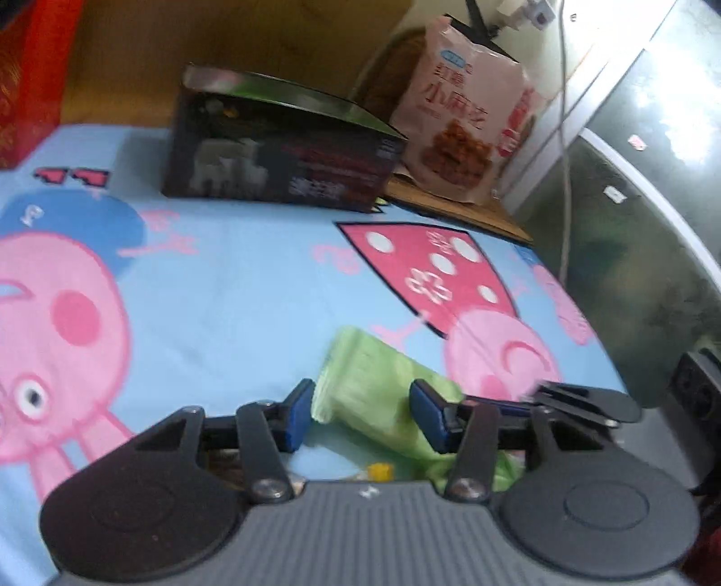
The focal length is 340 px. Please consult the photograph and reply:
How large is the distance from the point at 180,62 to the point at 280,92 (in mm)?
126

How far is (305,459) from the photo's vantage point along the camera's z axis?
0.455ft

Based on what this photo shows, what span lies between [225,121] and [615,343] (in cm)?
66.5

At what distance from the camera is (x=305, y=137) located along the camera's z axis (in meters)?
0.224

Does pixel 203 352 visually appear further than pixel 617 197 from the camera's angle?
No

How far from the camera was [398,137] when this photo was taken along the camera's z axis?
26.2 cm

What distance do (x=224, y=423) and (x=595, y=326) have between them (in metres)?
0.651

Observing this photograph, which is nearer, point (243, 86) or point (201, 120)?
point (201, 120)

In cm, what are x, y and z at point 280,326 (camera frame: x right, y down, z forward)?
(-4.8, 0.7, 18.2)

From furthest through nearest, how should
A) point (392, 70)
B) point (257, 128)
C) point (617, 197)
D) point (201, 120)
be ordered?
point (617, 197), point (392, 70), point (257, 128), point (201, 120)

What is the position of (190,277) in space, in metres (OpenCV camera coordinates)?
(-0.100, -0.020, 0.171)

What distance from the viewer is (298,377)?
167 mm

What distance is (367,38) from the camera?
30.2 cm

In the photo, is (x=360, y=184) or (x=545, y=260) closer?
(x=360, y=184)

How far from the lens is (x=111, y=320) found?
0.427 ft

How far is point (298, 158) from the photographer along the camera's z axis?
234mm

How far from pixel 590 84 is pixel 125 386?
2.626ft

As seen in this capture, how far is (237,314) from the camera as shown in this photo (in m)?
0.172

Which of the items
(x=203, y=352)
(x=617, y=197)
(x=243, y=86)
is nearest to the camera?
(x=203, y=352)

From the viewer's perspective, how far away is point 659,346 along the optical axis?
433mm

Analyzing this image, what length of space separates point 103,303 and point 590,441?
204 millimetres

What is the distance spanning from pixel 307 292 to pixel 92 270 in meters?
0.133

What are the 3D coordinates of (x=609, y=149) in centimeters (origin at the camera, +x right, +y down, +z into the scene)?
(45.0, -30.6, 46.1)
